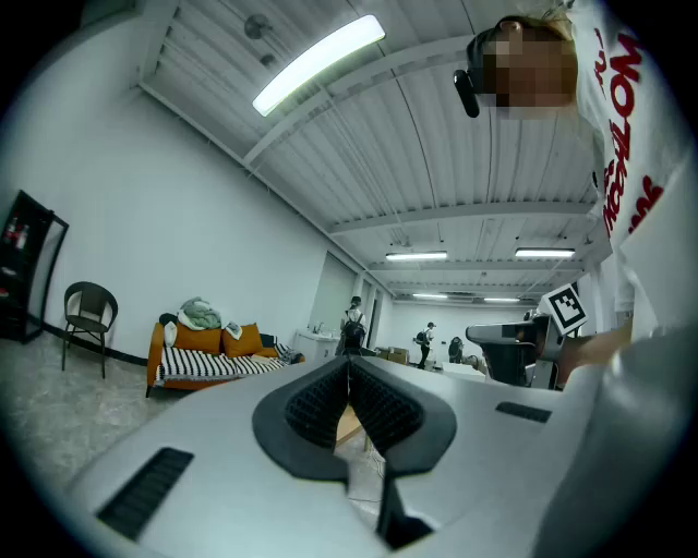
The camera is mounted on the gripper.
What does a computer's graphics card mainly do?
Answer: It processes and renders images so they can be shown on a screen.
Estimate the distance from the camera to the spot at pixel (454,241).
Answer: Maybe 3.0 m.
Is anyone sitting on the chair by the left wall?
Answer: No, the chair by the left wall is empty.
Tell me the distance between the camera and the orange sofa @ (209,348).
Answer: Approximately 1.5 m.
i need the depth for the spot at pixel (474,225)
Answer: I'd estimate 2.4 m.
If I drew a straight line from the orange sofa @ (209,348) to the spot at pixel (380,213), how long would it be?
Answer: Close to 3.2 m.
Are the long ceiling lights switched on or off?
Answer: Switched on
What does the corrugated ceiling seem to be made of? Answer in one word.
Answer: Metal
